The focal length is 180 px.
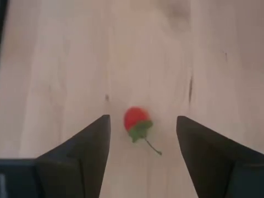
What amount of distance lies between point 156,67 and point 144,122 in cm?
6.4

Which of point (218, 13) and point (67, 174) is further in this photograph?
point (218, 13)

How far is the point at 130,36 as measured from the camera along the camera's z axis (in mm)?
206

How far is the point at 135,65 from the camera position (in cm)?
19.9

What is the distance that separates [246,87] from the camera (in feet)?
0.595

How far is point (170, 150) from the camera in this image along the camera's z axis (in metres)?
0.178

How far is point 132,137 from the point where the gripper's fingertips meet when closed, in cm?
7.4

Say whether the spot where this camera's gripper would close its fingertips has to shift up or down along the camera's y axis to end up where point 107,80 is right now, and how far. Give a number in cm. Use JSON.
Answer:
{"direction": "up", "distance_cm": 4.0}

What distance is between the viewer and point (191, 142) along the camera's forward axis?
8.7 cm

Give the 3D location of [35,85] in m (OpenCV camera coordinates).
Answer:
(-0.114, -0.015, 0.208)

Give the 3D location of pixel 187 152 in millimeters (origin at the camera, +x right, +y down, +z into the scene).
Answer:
(28, 27, 91)

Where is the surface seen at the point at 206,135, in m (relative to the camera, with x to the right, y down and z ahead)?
(0.033, 0.016, 0.079)

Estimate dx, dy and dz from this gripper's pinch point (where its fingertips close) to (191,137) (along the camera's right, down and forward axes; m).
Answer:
(0.021, 0.000, -0.022)

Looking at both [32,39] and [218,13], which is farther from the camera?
[32,39]

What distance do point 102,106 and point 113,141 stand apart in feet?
0.129

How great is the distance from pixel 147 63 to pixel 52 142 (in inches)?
5.30

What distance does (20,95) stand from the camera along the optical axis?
0.681 feet

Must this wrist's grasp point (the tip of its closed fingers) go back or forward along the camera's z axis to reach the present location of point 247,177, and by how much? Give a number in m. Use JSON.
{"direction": "back", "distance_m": 0.056}

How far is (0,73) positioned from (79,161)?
0.220 metres

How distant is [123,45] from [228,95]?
0.123m

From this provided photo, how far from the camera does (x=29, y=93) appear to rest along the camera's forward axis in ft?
0.679

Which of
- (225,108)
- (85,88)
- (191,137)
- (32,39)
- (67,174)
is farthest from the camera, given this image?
(32,39)

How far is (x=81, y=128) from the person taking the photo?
0.629 ft

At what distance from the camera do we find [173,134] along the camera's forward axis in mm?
180

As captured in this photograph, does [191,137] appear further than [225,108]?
No

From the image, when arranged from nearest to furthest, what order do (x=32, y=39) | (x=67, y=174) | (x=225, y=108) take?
(x=67, y=174) → (x=225, y=108) → (x=32, y=39)

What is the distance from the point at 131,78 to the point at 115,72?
2.0 centimetres
